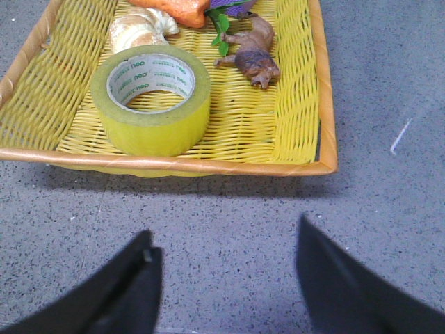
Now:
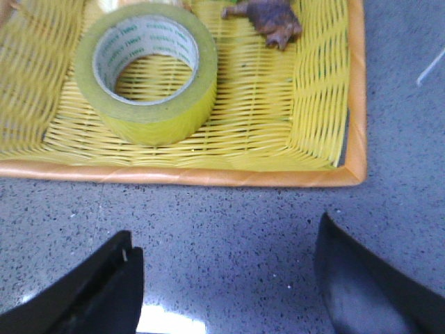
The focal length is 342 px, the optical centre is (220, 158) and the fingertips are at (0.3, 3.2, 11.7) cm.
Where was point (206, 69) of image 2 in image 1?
[201, 90]
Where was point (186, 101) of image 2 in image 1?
[184, 112]
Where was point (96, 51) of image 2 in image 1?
[110, 76]
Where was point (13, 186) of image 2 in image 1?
[20, 192]
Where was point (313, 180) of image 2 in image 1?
[292, 169]
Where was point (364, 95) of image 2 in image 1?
[332, 108]
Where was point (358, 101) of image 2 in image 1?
[327, 112]
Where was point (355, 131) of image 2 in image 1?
[326, 133]
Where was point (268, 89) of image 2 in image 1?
[253, 118]
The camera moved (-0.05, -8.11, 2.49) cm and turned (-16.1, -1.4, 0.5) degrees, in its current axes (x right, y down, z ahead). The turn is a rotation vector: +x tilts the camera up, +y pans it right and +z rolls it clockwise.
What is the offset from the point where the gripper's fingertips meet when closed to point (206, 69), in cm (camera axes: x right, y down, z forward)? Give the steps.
In image 1: (201, 90)
Lens distortion: small
Corrected for the turn = (201, 90) rotated by (16.1, 1.4, -0.5) degrees = (207, -19)
Disparity in y = -19 − 69 = -88 px
Pixels from centre = -19 − 158 = -177 px
Depth = (focal length × move down − pixels from centre × move ahead) ÷ disparity = (342 × (-8.11) − (-177) × 2.49) ÷ (-88) = (-2773.62 − (-440.73)) ÷ (-88) = -2332.89 ÷ (-88) = 26.5 cm
Right of the camera = (x − centre x) × depth ÷ focal length = (206 − 220) × 26.5 ÷ 342 = -1.1 cm
Down from the camera = (y − centre y) × depth ÷ focal length = (69 − 158) × 26.5 ÷ 342 = -6.9 cm
From the fingertips = (right, down, depth) − fingertips = (-1.1, -6.9, 26.5) − (0.3, 3.2, 11.7) = (-1.4, -10.1, 14.8) cm
Between the fingers? no
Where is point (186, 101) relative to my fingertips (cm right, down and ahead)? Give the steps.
In image 1: (184, 112)
Lens distortion: small
Corrected for the turn = (184, 112) rotated by (16.1, 1.4, -0.5) degrees = (189, 8)
Disparity in y = 8 − 101 = -93 px
Pixels from centre = 8 − 158 = -150 px
Depth = (focal length × move down − pixels from centre × move ahead) ÷ disparity = (342 × (-8.11) − (-150) × 2.49) ÷ (-93) = (-2773.62 − (-373.5)) ÷ (-93) = -2400.12 ÷ (-93) = 25.8 cm
Right of the camera = (x − centre x) × depth ÷ focal length = (186 − 220) × 25.8 ÷ 342 = -2.6 cm
Down from the camera = (y − centre y) × depth ÷ focal length = (101 − 158) × 25.8 ÷ 342 = -4.3 cm
From the fingertips = (right, down, depth) − fingertips = (-2.6, -4.3, 25.8) − (0.3, 3.2, 11.7) = (-2.9, -7.5, 14.1) cm
Between the fingers? no
